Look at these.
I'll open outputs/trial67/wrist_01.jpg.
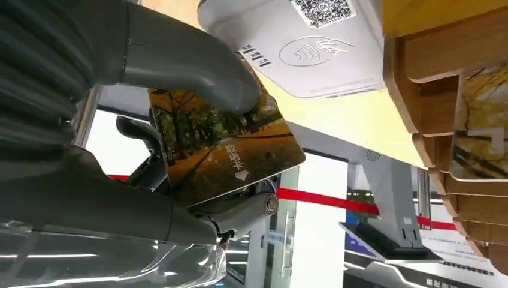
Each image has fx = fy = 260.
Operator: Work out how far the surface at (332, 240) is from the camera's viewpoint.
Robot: 12.0 ft
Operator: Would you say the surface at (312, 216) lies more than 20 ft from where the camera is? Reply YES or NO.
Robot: NO
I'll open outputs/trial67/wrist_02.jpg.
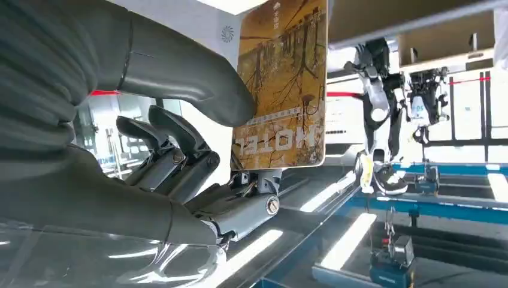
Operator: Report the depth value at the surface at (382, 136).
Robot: 5.7 ft
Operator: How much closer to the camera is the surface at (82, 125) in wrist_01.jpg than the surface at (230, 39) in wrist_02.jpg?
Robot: 2.1 ft
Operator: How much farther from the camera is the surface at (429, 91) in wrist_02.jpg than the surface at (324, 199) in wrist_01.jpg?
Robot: 7.9 ft
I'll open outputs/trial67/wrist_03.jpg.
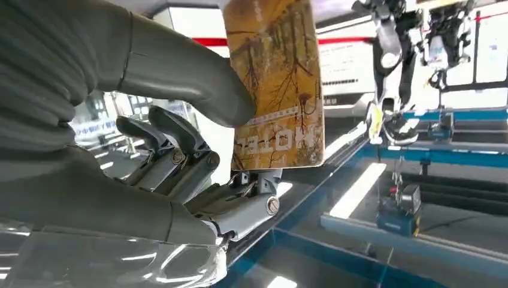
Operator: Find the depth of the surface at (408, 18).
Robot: 5.2 ft
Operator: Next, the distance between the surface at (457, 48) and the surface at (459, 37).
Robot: 0.5 ft
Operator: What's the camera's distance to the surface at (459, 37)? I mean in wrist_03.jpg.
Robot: 10.8 ft
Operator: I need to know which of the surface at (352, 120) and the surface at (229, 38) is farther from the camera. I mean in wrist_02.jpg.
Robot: the surface at (352, 120)
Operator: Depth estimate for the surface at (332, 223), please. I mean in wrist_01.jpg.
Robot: 12.2 ft
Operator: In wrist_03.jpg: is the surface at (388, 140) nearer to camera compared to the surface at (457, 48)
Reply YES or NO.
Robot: YES
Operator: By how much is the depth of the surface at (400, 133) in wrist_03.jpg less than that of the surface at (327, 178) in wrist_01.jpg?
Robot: 6.1 ft
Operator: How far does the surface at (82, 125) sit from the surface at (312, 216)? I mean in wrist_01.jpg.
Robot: 10.5 ft
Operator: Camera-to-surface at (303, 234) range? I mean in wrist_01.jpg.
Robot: 11.2 ft
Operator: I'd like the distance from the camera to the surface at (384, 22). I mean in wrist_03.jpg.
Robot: 5.0 ft
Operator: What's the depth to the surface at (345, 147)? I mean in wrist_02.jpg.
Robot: 24.9 ft
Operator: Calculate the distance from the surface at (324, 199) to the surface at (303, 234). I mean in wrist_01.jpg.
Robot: 7.7 ft
